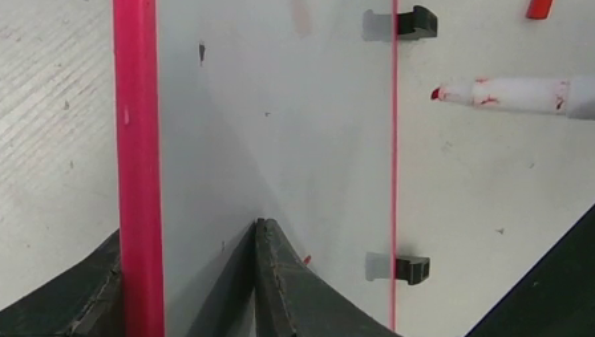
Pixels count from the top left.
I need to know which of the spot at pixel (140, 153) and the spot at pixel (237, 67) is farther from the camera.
spot at pixel (237, 67)
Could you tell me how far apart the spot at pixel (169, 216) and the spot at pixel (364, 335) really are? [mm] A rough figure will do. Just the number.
44
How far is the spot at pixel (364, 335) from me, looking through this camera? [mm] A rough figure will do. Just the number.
78
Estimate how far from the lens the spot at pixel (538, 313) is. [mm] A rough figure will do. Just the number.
425
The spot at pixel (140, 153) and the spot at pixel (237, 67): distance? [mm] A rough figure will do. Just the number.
43
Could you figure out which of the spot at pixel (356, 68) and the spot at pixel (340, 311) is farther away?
spot at pixel (356, 68)
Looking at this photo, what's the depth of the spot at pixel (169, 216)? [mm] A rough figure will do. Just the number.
105
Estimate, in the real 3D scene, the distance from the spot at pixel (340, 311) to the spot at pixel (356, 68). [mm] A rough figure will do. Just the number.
159
